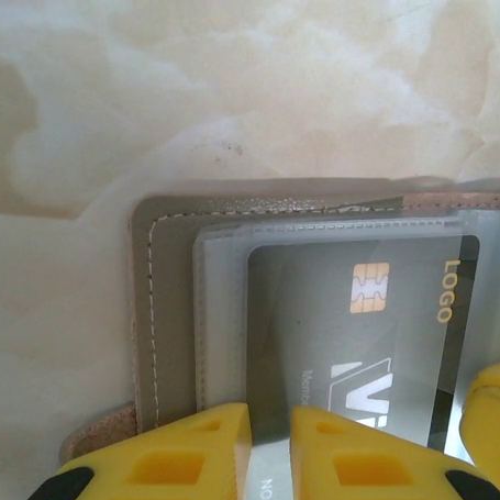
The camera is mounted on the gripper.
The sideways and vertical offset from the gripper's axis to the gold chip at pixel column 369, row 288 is 22 mm to the right and 26 mm up.
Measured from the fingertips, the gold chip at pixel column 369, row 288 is 37 mm away.
